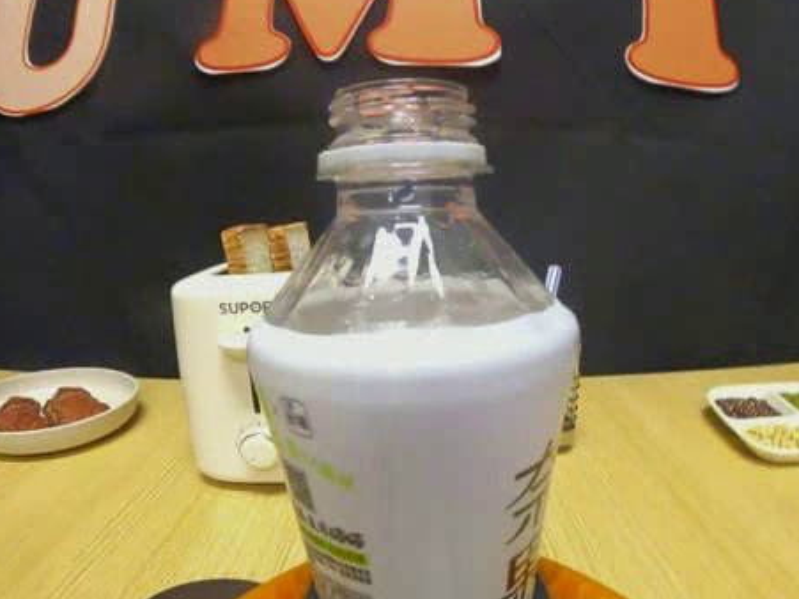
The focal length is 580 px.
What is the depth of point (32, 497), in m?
0.330
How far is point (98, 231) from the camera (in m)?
0.612
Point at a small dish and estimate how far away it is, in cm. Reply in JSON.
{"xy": [112, 387], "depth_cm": 52.4}
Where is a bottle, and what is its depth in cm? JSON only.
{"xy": [411, 339], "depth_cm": 8.1}
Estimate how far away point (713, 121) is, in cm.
56.7
